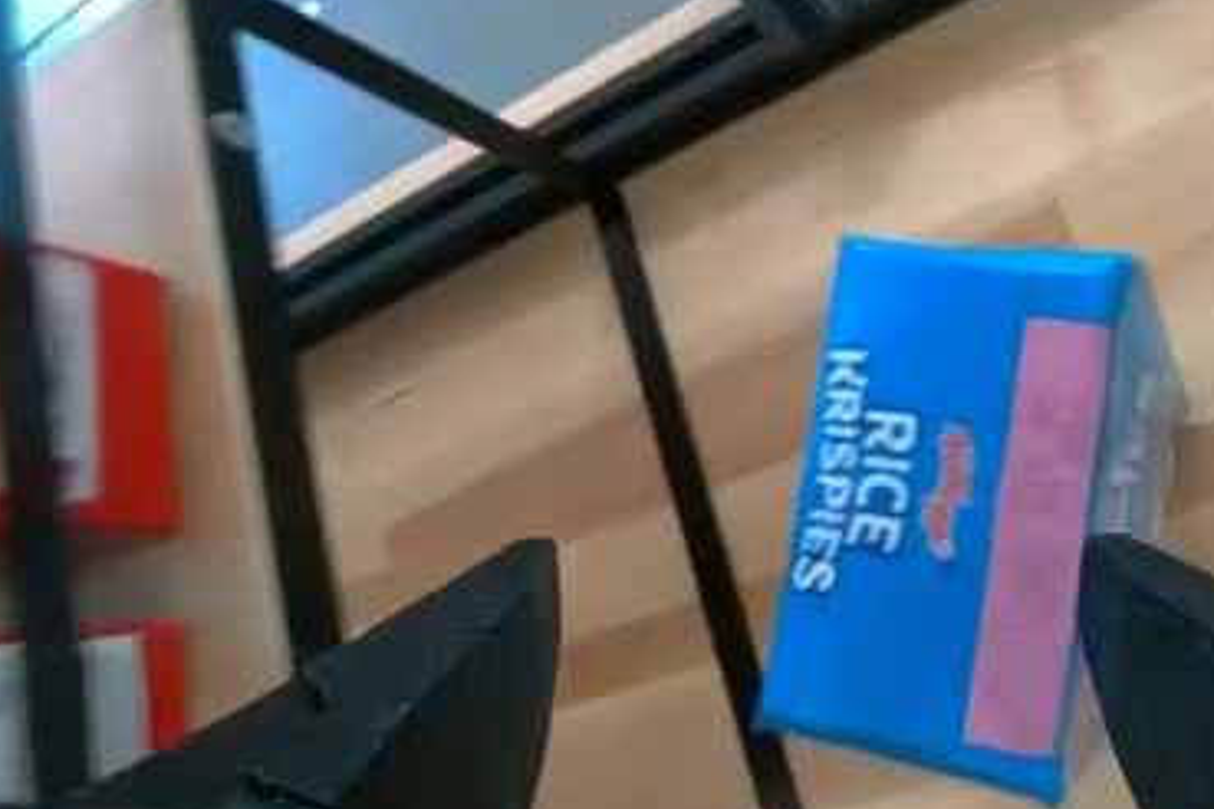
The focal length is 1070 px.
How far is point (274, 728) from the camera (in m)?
0.067
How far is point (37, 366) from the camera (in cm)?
14.5
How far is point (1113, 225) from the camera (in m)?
0.256
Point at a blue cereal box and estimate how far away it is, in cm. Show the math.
Pixel: (998, 406)
Opposite edges: (936, 768), (1023, 252)
Apparent size = √((1023 - 936)² + (768 - 252)²) = 523 px
Real size ≈ 6.8 cm
Distance = focal length · real size / apparent size = 1070 · 6.8 / 523 = 13.9 cm
